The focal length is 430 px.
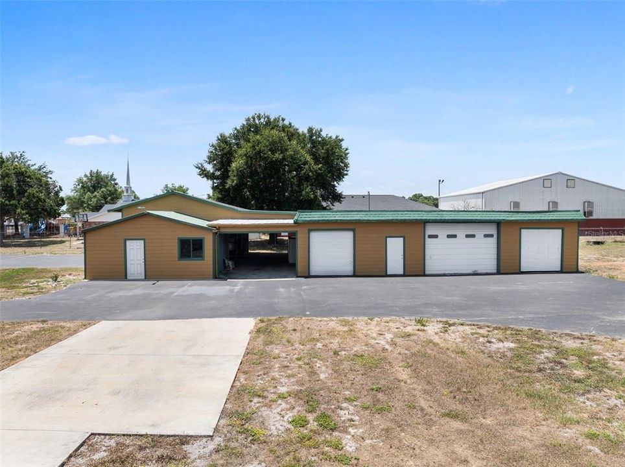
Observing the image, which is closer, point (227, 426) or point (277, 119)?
point (227, 426)

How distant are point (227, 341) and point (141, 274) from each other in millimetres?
11824

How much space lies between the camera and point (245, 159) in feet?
112

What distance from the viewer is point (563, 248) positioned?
837 inches

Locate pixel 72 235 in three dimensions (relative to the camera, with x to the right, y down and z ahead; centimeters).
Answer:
(-3409, 32, 6053)

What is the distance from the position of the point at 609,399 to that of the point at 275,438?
196 inches

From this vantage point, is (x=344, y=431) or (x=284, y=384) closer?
(x=344, y=431)

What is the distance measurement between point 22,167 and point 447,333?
49851 mm

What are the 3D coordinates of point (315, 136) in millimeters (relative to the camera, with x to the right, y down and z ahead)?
(262, -8714, 38344)

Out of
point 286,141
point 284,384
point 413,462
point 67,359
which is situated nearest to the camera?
point 413,462

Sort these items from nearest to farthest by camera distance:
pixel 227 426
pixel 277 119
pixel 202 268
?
1. pixel 227 426
2. pixel 202 268
3. pixel 277 119

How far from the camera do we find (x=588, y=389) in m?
6.68

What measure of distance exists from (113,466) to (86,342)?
5431 millimetres

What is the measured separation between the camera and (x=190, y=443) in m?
5.24

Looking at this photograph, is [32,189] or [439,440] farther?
[32,189]

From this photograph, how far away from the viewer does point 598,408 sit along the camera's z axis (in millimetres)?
6074

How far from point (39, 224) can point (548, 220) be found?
59199 millimetres

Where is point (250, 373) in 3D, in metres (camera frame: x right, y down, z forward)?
(-1.09, 2.46, 7.48)

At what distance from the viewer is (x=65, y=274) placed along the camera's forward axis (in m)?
21.3

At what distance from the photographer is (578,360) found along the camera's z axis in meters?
7.97

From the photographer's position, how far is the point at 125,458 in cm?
489

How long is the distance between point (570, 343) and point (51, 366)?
10.3m

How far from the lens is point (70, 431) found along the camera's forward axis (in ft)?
18.0
